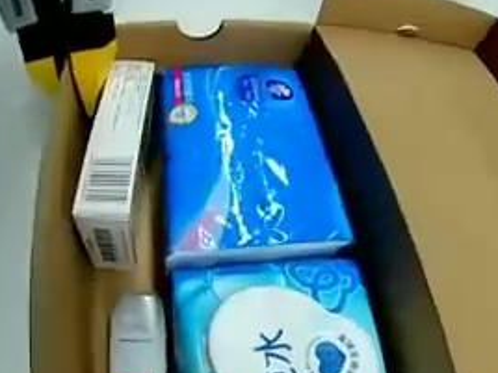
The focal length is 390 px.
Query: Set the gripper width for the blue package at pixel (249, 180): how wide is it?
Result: 9.0 centimeters
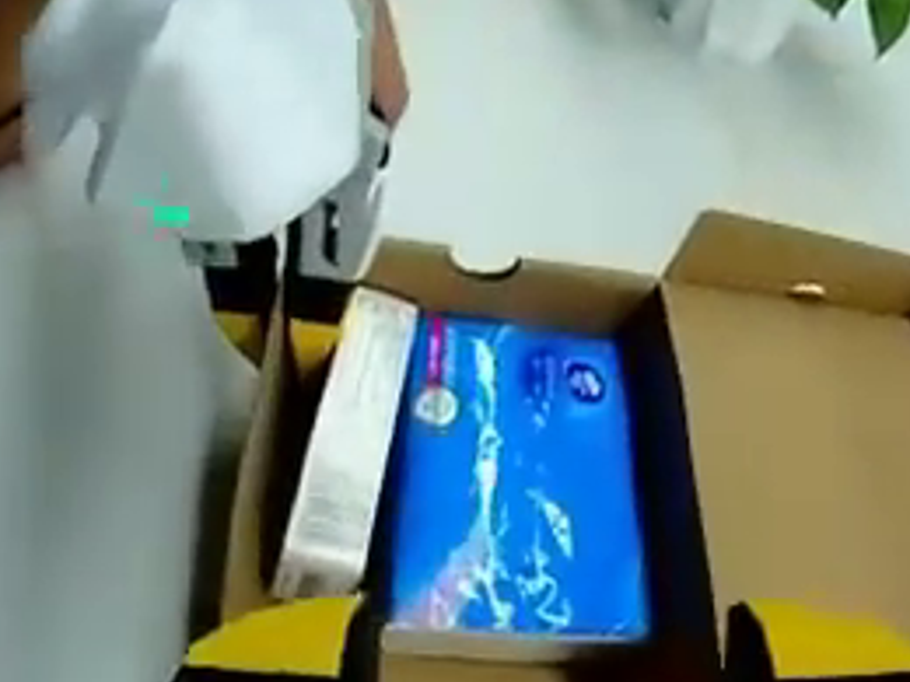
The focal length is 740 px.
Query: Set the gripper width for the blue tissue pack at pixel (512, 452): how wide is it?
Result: 9.4 centimeters
